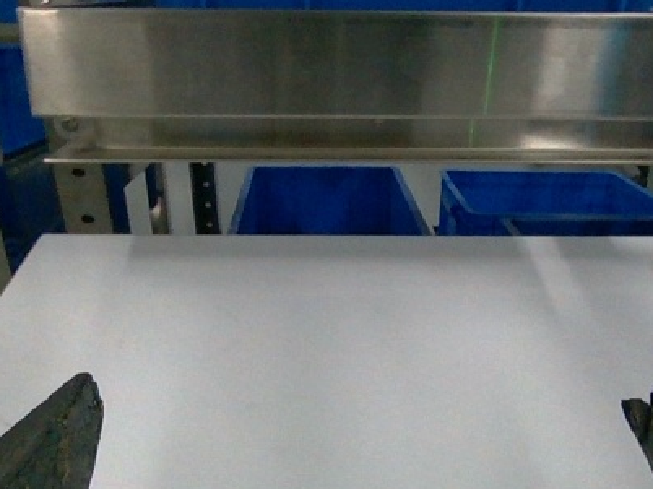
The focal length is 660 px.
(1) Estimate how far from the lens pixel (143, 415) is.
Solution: 36 centimeters
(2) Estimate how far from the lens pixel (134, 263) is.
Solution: 49 centimeters
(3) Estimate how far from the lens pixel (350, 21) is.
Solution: 40 centimeters
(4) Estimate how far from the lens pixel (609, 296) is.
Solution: 47 centimeters
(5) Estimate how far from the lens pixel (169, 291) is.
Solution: 46 centimeters
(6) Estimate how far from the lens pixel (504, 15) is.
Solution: 40 centimeters
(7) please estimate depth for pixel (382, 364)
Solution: 40 centimeters
